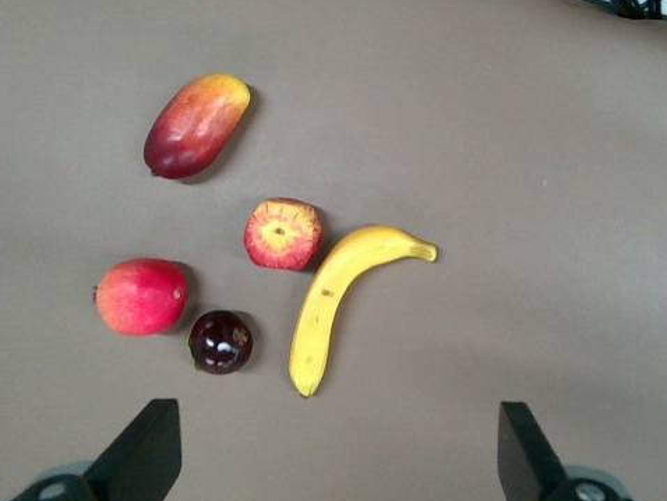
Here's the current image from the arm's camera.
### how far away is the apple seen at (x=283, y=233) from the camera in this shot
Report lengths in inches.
Approximately 19.3 inches.

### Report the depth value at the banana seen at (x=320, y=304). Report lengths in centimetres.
Approximately 51.3 centimetres.

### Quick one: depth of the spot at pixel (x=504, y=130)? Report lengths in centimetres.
Approximately 52.3 centimetres.

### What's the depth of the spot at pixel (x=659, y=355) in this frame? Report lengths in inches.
Approximately 20.1 inches.

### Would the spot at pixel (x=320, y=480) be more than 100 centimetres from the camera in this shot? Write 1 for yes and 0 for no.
0

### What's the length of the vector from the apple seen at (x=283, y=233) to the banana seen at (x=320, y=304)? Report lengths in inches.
Approximately 3.0 inches.

